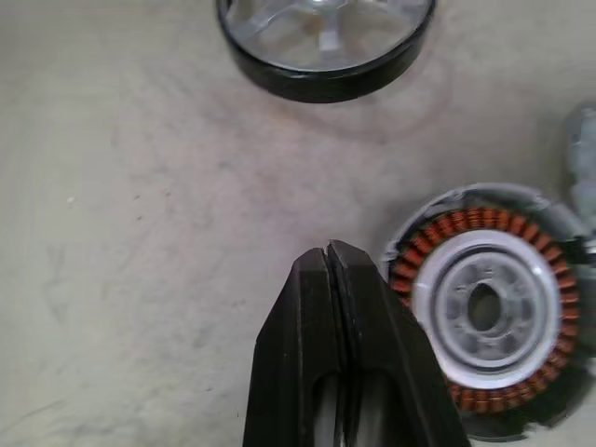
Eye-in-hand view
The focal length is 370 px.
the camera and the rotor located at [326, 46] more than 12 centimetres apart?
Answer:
Yes
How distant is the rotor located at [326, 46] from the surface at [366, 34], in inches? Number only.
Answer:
0.7
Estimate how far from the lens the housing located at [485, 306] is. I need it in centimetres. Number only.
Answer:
13.9
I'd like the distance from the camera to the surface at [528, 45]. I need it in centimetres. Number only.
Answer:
17.7
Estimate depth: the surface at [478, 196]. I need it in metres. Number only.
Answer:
0.146
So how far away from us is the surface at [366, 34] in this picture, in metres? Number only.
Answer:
0.165
